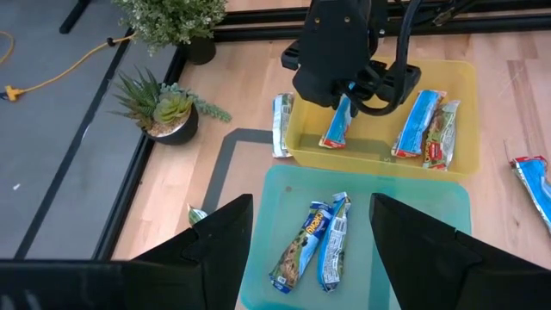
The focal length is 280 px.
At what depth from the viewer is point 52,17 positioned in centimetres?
267.3

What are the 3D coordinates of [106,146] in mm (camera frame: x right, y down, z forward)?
(-1109, -73, 1788)

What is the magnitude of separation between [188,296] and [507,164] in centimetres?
49.4

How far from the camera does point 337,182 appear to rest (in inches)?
15.90

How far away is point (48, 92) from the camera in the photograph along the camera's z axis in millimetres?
2168

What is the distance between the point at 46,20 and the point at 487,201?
3.696 m

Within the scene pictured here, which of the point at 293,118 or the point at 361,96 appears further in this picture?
the point at 293,118

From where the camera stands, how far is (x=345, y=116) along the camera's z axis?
0.458 metres

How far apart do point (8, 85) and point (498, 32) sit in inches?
127.38

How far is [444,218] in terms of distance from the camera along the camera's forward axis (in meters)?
0.384

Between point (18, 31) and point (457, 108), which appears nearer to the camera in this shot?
point (457, 108)

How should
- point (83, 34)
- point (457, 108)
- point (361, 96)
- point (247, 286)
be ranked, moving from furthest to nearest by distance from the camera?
point (83, 34) → point (457, 108) → point (247, 286) → point (361, 96)

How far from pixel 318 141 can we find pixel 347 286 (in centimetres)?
22.7

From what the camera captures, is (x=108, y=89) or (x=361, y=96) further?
(x=108, y=89)

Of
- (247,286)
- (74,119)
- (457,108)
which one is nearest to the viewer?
(247,286)

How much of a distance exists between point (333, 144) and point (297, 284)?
0.218m

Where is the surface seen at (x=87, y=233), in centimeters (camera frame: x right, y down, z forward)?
(-105.4, 41.9, 152.7)

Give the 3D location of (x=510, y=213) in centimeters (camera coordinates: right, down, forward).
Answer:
(31.4, 7.5, 37.2)

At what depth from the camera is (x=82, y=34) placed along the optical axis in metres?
2.451

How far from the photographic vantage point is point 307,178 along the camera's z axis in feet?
1.358

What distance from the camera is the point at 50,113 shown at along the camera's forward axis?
2.054 metres

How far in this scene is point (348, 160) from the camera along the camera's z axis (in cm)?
38.8

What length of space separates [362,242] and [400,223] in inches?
13.33
